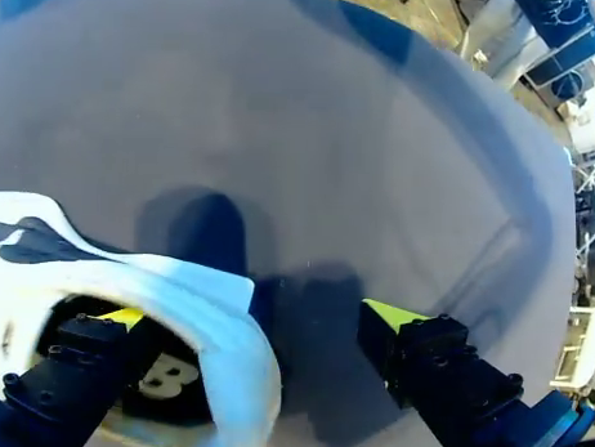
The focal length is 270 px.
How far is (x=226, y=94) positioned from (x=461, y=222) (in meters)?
0.239

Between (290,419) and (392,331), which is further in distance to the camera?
(290,419)

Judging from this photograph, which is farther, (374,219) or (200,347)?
(374,219)

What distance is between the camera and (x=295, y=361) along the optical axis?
178 millimetres

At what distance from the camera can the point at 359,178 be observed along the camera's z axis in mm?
203

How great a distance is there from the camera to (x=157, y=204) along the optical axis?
16.2 centimetres

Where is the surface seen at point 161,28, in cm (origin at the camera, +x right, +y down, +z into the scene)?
(-11.3, -16.7, 16.8)

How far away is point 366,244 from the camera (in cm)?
20.0

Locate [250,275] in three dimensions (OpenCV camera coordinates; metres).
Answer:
(-0.030, 0.034, 0.175)

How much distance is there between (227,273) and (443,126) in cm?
24.3

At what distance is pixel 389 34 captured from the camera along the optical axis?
234 mm

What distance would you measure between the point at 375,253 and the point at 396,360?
0.127 meters

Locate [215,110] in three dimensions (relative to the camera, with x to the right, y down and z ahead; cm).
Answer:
(-5.8, -8.1, 17.7)

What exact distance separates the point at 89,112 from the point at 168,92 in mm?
66

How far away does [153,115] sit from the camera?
0.538 feet

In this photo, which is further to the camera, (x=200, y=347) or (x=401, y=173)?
(x=401, y=173)

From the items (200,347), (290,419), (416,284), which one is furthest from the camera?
(416,284)

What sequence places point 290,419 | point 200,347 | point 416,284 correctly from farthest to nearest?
1. point 416,284
2. point 290,419
3. point 200,347

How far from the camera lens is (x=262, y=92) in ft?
0.615

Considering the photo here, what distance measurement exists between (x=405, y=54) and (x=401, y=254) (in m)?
0.207

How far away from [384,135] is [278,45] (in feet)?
0.388

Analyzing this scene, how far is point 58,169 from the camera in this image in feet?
0.460

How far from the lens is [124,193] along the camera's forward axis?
6.12 inches
